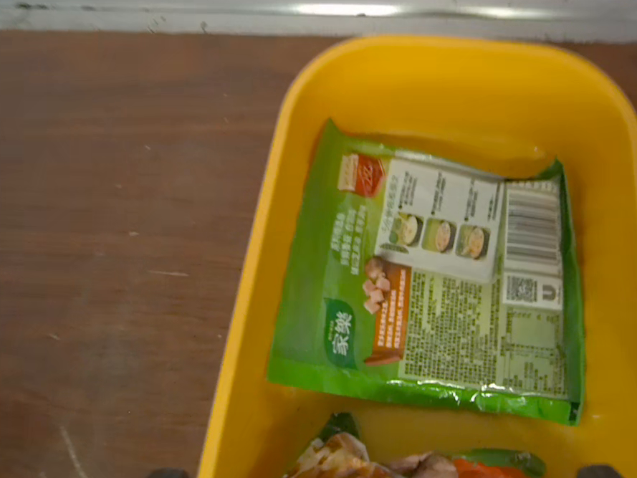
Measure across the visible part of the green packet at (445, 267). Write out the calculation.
Physical size: about 11.6 cm
Edge pixels: (421, 405), (463, 165)
Size in pixels = sqrt((463 - 421)^2 + (405 - 165)^2) = 244 px
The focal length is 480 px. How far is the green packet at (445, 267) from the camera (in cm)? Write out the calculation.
Distance from the camera = focal length * physical size / size in pixels = 480 * 11.6 / 244 = 22.8 cm
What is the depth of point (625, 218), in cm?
21.4
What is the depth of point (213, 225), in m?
0.28
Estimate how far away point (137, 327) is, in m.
0.26
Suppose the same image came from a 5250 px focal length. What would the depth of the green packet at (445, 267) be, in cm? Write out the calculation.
Distance from the camera = focal length * physical size / size in pixels = 5250 * 11.6 / 244 = 249.6 cm
